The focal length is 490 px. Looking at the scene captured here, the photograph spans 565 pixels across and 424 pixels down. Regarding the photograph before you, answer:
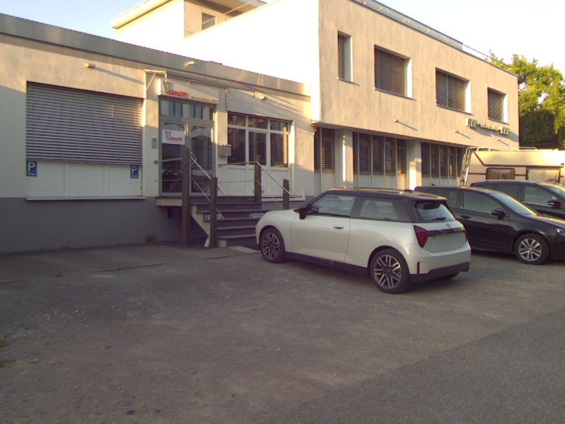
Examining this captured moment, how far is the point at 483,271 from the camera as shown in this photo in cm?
895

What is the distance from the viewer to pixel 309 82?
56.7 feet

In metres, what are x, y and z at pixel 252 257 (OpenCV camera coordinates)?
(-0.59, 0.85, 9.62)

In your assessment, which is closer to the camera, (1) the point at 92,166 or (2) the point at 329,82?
(1) the point at 92,166

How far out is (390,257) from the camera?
24.1 feet

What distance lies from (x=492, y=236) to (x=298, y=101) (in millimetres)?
8289

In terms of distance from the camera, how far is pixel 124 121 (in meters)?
12.1

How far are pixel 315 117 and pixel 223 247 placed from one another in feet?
26.7

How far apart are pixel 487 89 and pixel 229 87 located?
1858cm

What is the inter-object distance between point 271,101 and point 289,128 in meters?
1.34

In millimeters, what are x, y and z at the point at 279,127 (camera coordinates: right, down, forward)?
(-150, -3050, 18187)

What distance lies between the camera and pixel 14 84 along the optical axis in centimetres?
1011

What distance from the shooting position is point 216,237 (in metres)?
10.9

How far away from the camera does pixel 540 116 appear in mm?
38628

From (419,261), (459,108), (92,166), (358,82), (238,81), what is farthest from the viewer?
(459,108)

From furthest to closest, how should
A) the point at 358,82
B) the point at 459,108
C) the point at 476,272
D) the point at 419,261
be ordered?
the point at 459,108
the point at 358,82
the point at 476,272
the point at 419,261

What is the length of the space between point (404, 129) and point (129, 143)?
42.3 feet

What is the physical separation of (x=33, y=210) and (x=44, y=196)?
1.39ft

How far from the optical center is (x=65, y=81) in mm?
10913

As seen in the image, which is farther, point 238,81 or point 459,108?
point 459,108

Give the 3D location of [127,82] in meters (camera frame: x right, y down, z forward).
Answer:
(-3.95, -3.17, 12.06)

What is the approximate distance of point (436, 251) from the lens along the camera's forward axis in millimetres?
7117

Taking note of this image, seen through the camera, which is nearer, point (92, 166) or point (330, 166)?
point (92, 166)
